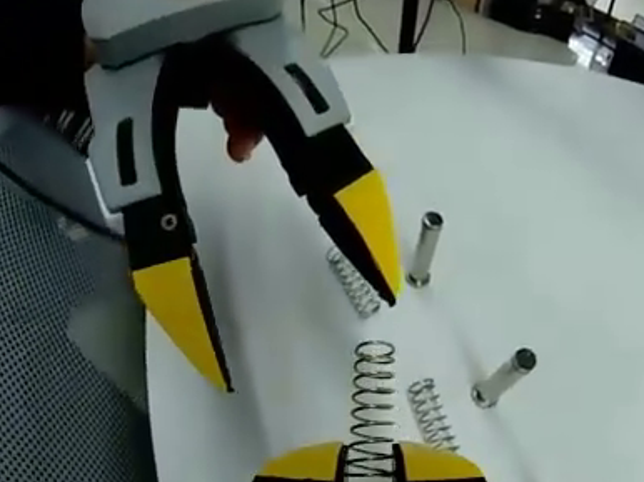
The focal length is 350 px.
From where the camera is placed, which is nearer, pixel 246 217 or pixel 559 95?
pixel 246 217

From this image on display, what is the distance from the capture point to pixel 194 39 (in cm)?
11.4

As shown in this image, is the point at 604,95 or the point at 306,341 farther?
the point at 604,95

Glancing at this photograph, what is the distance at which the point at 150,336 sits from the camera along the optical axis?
218 mm

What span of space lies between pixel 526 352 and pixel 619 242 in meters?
0.223

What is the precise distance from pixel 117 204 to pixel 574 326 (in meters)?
0.270

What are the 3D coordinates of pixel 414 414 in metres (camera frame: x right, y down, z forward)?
(0.050, 0.094, 0.171)

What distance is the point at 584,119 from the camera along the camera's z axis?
397mm

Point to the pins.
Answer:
(503, 377)

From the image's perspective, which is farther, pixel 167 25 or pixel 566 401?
pixel 566 401

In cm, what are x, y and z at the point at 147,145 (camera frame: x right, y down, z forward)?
(-6.2, -3.5, 11.2)

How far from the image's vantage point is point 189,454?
16.4 centimetres

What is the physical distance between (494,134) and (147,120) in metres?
0.361

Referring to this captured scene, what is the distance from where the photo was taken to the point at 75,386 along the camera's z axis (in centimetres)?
16.8

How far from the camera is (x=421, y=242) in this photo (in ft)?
0.654

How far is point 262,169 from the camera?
1.066 feet

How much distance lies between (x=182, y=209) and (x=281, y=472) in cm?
8.9

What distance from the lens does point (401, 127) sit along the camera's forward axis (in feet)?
1.189
